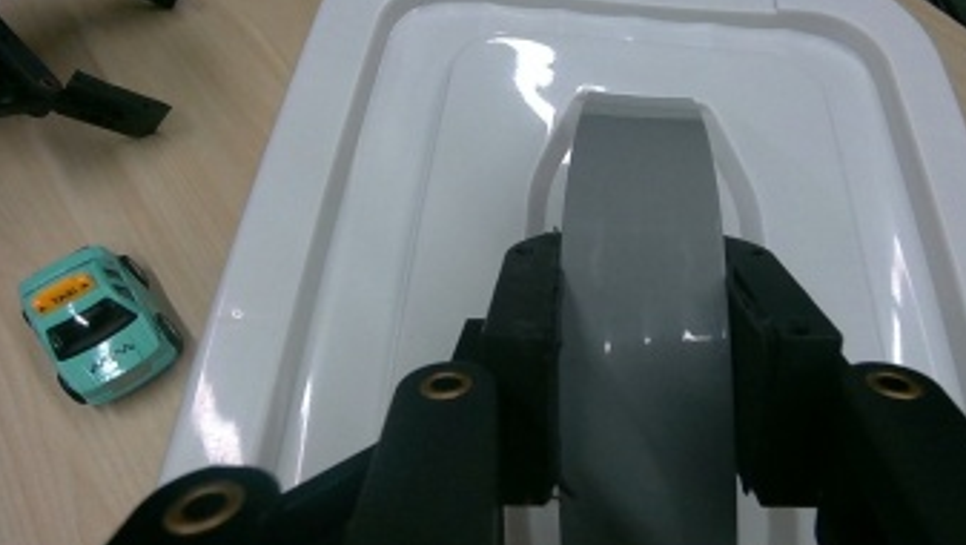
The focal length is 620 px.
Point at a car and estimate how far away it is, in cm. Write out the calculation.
Location: (98, 322)
Endpoints: (63, 257), (135, 387)
Span in the image = sqrt((135 - 63)^2 + (387 - 257)^2) = 149 px
Physical span: about 6.0 cm
Distance = focal length * physical span / span in the image = 620 * 6.0 / 149 = 25.0 cm
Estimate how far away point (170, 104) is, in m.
0.306
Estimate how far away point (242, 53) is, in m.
0.347
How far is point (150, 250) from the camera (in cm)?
28.5
